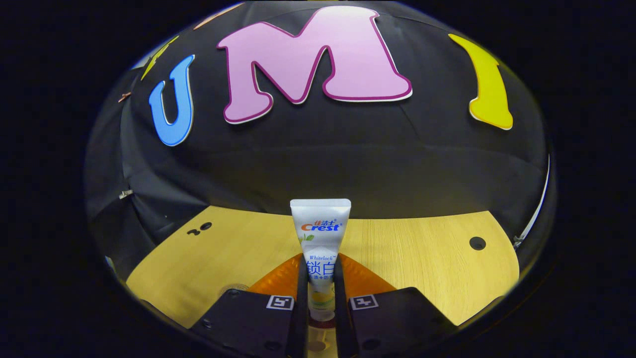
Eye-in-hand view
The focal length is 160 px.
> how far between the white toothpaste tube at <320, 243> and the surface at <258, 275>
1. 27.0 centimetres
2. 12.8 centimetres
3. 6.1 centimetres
1. 27.0 centimetres
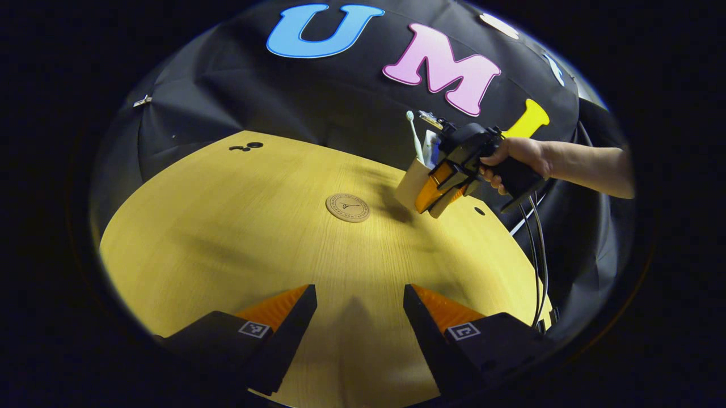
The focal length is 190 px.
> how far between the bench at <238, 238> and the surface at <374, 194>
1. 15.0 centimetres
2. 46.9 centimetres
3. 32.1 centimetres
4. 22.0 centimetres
3. 32.1 centimetres
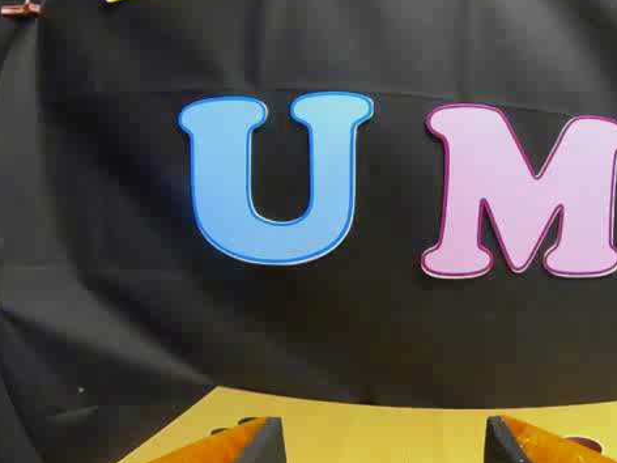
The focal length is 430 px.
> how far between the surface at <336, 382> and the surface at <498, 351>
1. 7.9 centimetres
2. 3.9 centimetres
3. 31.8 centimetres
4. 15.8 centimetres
3. 31.8 centimetres
